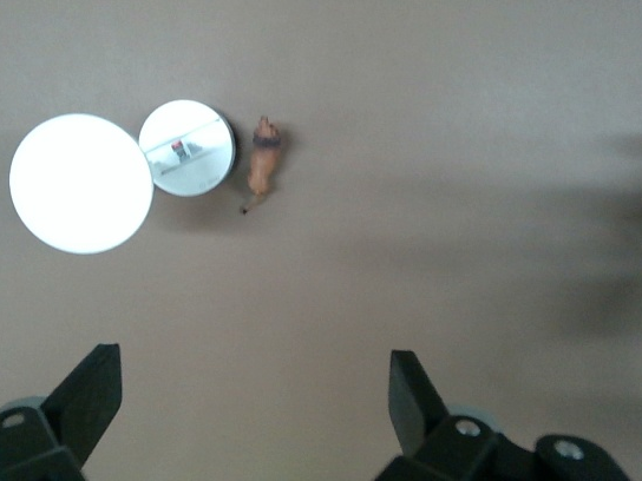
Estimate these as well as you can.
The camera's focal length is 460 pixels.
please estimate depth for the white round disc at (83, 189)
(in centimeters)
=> Its depth is about 38.9 centimeters.
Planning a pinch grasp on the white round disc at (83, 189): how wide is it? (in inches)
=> 4.5 inches
